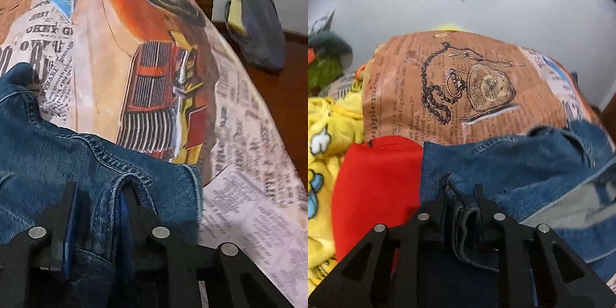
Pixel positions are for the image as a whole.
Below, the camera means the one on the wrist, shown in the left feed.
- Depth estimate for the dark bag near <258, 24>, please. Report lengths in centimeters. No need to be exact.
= 91
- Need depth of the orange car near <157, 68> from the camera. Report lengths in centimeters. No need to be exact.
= 27
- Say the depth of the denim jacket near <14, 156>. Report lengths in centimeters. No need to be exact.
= 15
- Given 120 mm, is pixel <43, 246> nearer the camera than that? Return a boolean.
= true
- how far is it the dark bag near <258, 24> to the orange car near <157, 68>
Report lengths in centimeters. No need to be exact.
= 98
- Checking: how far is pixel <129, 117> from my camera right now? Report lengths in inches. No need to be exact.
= 9
